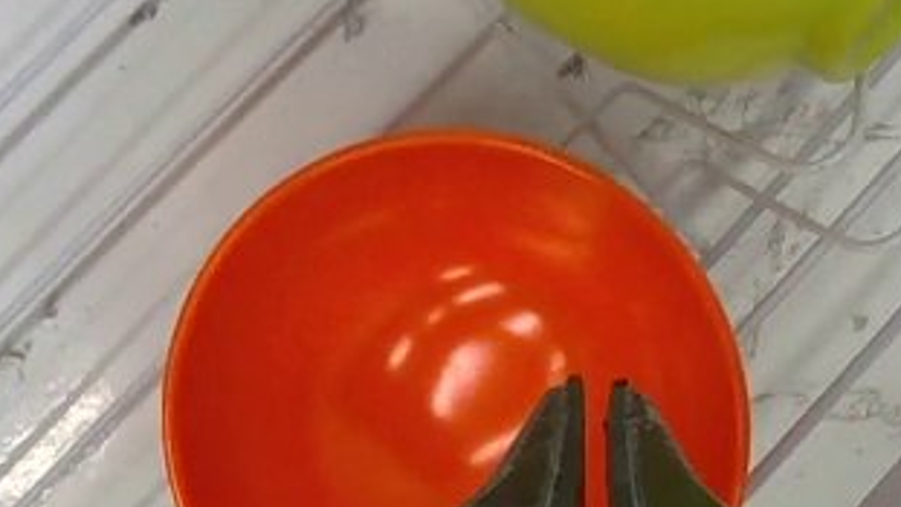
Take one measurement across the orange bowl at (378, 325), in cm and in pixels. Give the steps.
Real size ≈ 11.3 cm
Edge pixels: (165, 422), (707, 285)
Size in pixels = √((707 − 165)² + (422 − 285)²) = 559 px
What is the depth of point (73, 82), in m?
0.25
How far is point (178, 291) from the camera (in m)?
0.27
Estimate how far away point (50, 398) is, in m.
0.26
